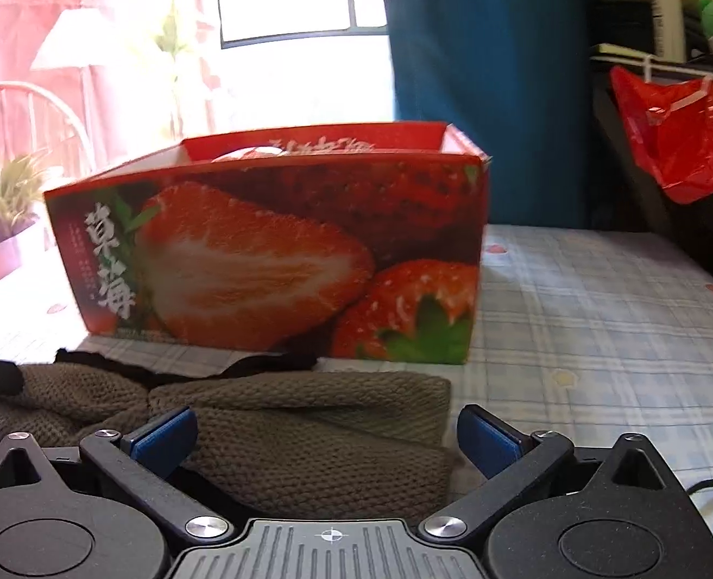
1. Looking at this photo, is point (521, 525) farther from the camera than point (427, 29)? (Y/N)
N
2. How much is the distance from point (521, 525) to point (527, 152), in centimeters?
51.1 centimetres
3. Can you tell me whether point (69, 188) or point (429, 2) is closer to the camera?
point (69, 188)
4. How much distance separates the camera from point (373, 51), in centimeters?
183.6 centimetres
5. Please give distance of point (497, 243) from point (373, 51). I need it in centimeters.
182.7 centimetres
